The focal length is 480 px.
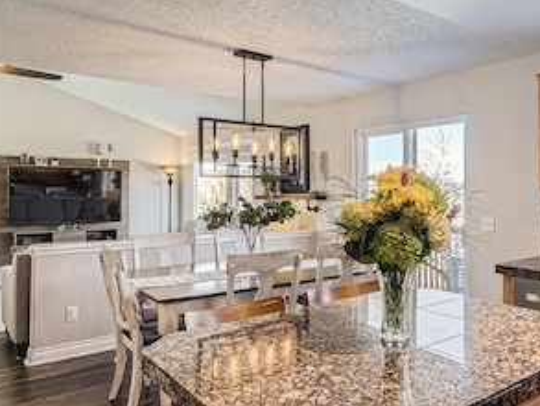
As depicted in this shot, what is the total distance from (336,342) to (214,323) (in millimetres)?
481

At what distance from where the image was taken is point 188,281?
3486 millimetres

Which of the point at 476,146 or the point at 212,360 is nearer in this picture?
the point at 212,360

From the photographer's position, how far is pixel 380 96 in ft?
15.4

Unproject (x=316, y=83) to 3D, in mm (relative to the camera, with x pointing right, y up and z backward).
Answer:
(471, 1147, -4526)

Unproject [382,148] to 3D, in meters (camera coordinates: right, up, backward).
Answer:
(1.19, 0.57, -4.78)

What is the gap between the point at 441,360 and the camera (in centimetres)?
121

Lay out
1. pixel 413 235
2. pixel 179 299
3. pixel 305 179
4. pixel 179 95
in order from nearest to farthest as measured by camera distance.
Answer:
pixel 413 235, pixel 179 299, pixel 305 179, pixel 179 95

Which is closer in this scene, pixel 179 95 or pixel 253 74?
pixel 253 74

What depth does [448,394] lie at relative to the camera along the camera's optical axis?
3.28 feet

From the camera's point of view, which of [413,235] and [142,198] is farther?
[142,198]

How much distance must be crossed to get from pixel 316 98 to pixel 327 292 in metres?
3.60

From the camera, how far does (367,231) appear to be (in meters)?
1.27

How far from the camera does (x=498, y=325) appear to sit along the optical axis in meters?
1.48

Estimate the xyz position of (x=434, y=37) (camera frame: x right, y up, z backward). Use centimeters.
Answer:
(110, 110, -297)

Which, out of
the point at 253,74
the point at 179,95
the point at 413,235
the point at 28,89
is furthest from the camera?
the point at 28,89

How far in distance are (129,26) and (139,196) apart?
21.9 feet

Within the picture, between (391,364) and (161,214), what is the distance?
8979 mm

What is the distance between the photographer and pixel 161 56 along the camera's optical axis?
12.6 feet

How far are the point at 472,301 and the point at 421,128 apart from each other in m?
2.72

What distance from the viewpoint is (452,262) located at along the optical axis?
3768 millimetres

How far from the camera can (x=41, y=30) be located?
3.35 meters

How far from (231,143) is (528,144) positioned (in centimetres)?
242
